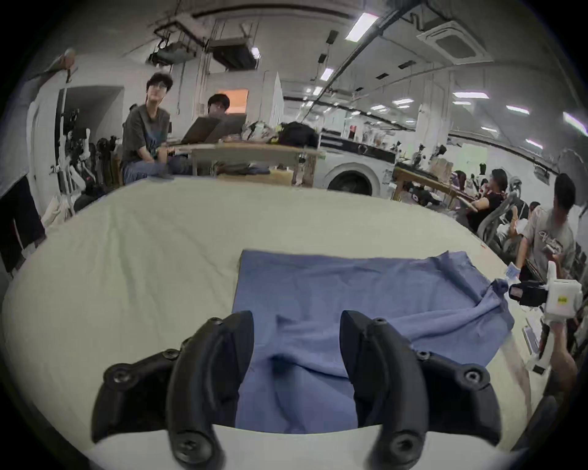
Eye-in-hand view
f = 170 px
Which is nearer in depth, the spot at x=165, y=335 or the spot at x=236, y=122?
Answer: The spot at x=165, y=335.
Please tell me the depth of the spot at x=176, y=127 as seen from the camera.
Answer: 153.2 inches.
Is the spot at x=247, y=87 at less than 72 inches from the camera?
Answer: No.
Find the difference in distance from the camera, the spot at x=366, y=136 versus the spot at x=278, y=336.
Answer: 35.8 inches.
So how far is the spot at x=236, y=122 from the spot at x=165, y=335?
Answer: 53.1 inches.
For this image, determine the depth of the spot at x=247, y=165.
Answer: 62.7 inches.
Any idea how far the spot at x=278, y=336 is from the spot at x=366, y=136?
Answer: 54.1 inches.
